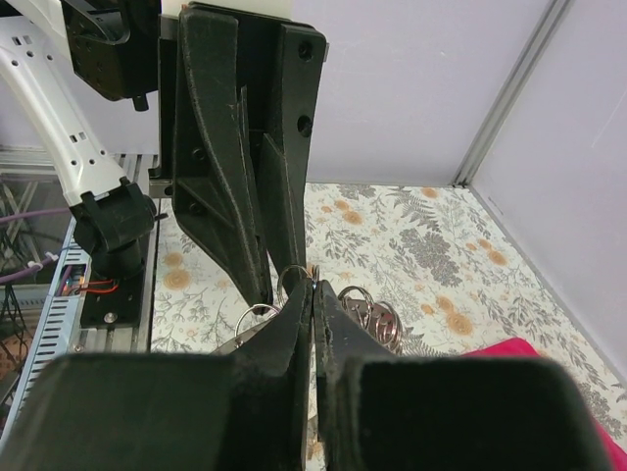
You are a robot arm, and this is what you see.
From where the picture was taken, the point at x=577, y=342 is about 25.6 in away.
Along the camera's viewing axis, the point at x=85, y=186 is 17.0 in out.
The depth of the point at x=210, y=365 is 1.3 in.
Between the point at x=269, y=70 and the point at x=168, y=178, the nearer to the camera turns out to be the point at x=269, y=70.
